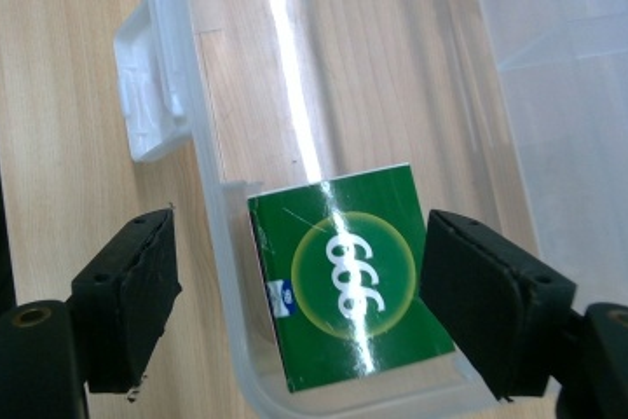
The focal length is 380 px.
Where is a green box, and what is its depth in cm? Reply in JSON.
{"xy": [339, 233], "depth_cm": 16.5}
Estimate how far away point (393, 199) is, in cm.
16.8
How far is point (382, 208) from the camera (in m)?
0.17
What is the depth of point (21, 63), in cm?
24.1
